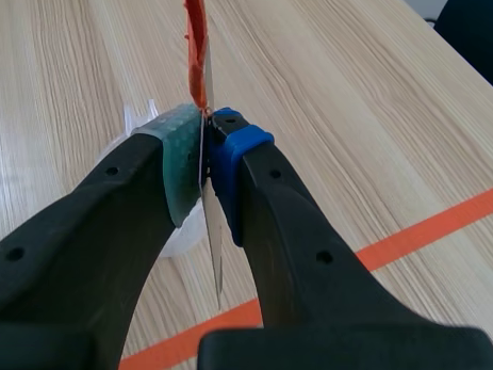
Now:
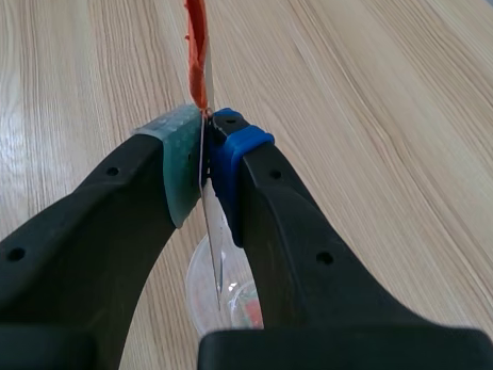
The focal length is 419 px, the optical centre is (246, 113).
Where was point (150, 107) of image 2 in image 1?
[79, 71]
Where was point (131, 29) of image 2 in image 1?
[64, 9]
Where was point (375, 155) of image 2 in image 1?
[273, 99]
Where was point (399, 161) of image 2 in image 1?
[294, 103]
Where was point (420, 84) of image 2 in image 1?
[315, 42]
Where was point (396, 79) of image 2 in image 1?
[295, 39]
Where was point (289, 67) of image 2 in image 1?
hidden
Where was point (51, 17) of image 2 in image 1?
out of view
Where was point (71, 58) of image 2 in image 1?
[8, 35]
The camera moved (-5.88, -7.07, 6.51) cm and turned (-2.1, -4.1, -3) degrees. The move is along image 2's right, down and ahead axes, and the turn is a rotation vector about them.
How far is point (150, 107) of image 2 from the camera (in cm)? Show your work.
Same point in image 1: (79, 71)
Lens distortion: small
With the camera's turn undone = (79, 71) rotated by (2.1, 4.1, 3) degrees = (115, 49)
Disparity in y = 49 - 107 = -58 px
Pixels from centre = 49 - 113 = -64 px
Depth = (focal length * move down - pixels from centre * move ahead) / disparity = (419 * (-7.07) - (-64) * 6.51) / (-58) = (-2962.33 - (-416.64)) / (-58) = -2545.69 / (-58) = 43.9 cm
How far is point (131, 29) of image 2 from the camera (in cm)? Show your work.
Same point in image 1: (64, 9)
Lens distortion: small
With the camera's turn undone = (64, 9) rotated by (2.1, 4.1, 3) degrees = (103, -13)
Disparity in y = -13 - 29 = -42 px
Pixels from centre = -13 - 113 = -126 px
Depth = (focal length * move down - pixels from centre * move ahead) / disparity = (419 * (-7.07) - (-126) * 6.51) / (-42) = (-2962.33 - (-820.26)) / (-42) = -2142.07 / (-42) = 51.0 cm
